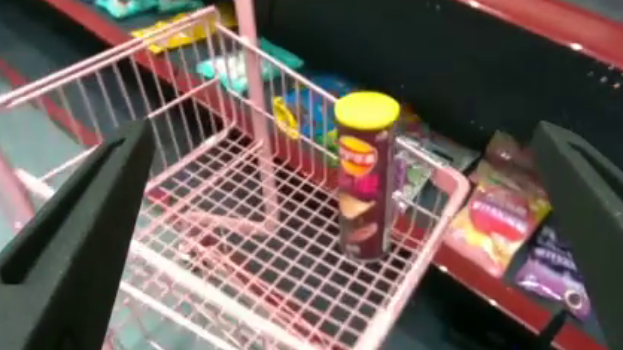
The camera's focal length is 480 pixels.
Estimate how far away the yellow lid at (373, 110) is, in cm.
50.9
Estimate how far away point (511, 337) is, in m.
1.096
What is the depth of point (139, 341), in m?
1.102
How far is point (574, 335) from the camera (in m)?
0.696
